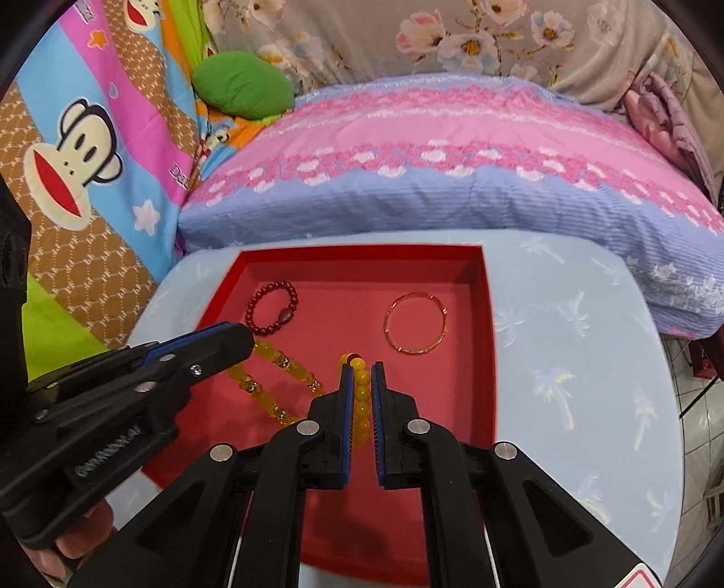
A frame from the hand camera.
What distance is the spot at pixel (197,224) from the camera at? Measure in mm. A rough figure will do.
412
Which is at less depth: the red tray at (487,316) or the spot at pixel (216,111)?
red tray at (487,316)
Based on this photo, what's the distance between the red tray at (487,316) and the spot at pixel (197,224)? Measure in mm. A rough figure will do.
464
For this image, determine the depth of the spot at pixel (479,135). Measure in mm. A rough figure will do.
400
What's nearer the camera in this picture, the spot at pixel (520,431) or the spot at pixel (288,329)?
spot at pixel (520,431)
